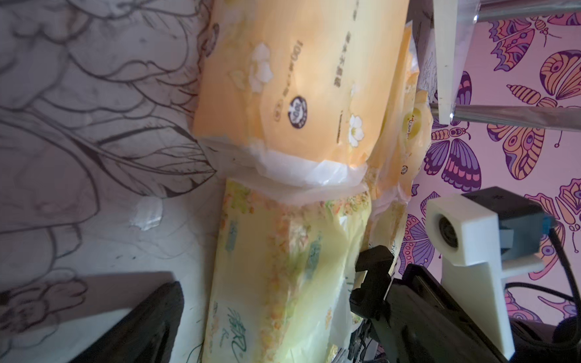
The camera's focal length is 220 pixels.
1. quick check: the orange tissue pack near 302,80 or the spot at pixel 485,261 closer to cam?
The orange tissue pack near 302,80
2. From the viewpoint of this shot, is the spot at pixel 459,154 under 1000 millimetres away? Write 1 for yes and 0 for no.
1
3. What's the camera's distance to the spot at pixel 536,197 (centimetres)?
About 54.6 centimetres
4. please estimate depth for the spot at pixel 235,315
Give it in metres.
About 0.097 metres
